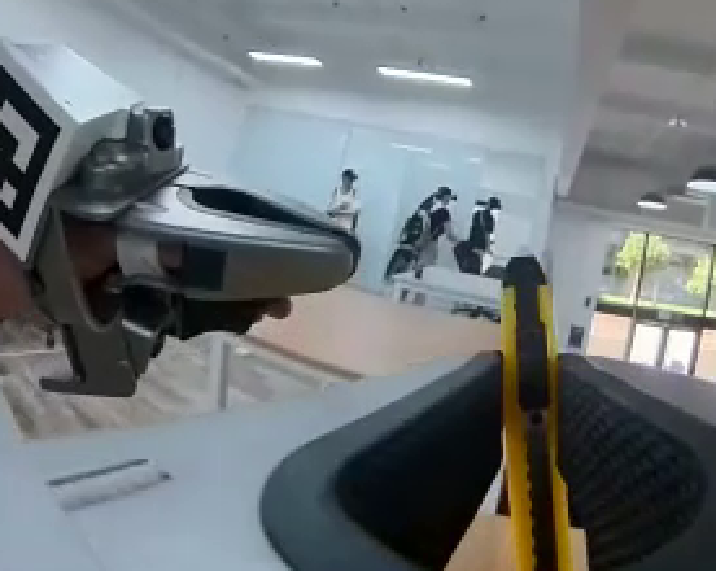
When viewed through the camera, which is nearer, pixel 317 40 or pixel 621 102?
pixel 621 102

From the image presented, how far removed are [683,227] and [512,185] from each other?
10.660 ft

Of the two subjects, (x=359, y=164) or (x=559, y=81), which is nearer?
(x=559, y=81)

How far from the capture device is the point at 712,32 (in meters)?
2.222

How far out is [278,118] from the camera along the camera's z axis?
6395mm

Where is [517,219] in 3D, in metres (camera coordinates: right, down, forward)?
(2.159, -0.853, 5.156)

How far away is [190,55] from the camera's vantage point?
5622mm

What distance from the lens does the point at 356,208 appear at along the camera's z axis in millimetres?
5860

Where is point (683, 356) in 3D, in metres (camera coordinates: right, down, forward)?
(5.351, 1.681, 5.488)

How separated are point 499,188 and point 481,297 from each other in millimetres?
2917

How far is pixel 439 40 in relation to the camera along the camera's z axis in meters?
4.603

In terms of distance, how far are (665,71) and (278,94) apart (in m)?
5.978

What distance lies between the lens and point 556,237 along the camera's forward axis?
6053 millimetres

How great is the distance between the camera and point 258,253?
0.633 feet

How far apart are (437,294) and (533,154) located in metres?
3.203

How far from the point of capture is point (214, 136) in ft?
21.129

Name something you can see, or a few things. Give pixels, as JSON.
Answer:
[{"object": "knife", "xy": [533, 460]}]
